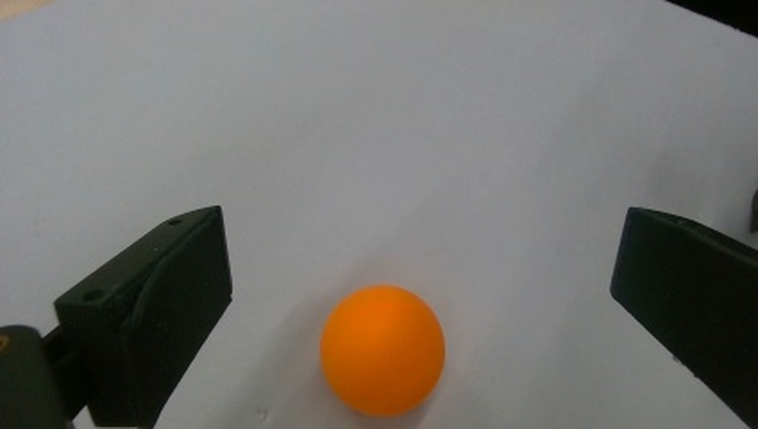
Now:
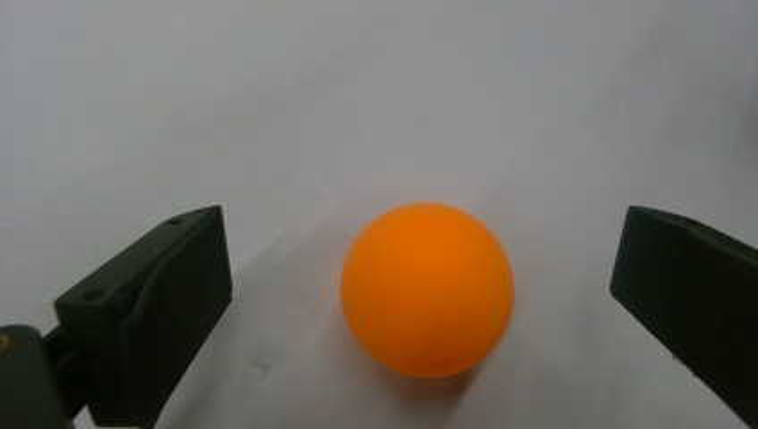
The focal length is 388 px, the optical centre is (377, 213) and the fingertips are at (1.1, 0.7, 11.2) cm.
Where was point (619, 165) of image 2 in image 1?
[548, 229]
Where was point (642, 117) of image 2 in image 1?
[570, 184]
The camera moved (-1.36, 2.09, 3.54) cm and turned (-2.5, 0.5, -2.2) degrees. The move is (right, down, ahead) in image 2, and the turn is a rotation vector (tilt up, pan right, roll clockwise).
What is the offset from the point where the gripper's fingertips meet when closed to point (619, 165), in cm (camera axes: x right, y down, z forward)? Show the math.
In image 1: (548, 229)
Lens distortion: small
Corrected for the turn = (548, 229) rotated by (2.5, -0.5, 2.2) degrees = (543, 218)
Shift in x = 543 - 619 = -76 px
Pixels from centre = 543 - 377 = 166 px
Depth = (focal length × move right - pixels from centre × move ahead) / shift = (388 × (-1.36) - 166 × 3.54) / (-76) = (-527.68 - 587.64) / (-76) = -1115.32 / (-76) = 14.7 cm
Right of the camera = (x - centre x) × depth / focal length = (619 - 377) × 14.7 / 388 = 9.2 cm
Down from the camera = (y - centre y) × depth / focal length = (165 - 213) × 14.7 / 388 = -1.8 cm
From the fingertips = (right, down, depth) - fingertips = (9.2, -1.8, 14.7) - (1.1, 0.7, 11.2) = (8.1, -2.5, 3.5) cm
If I closed now, would that point be between the fingertips? no
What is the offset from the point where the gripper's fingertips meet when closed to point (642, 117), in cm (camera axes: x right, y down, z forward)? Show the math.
In image 1: (570, 184)
Lens distortion: small
Corrected for the turn = (570, 184) rotated by (2.5, -0.5, 2.2) degrees = (568, 174)
Shift in x = 568 - 642 = -74 px
Pixels from centre = 568 - 377 = 191 px
Depth = (focal length × move right - pixels from centre × move ahead) / shift = (388 × (-1.36) - 191 × 3.54) / (-74) = (-527.68 - 676.14) / (-74) = -1203.82 / (-74) = 16.3 cm
Right of the camera ≈ 11.3 cm
Down from the camera ≈ -4.1 cm
From the fingertips = (right, down, depth) - fingertips = (11.3, -4.1, 16.3) - (1.1, 0.7, 11.2) = (10.2, -4.8, 5.1) cm
If I closed now, would that point be between the fingertips? no
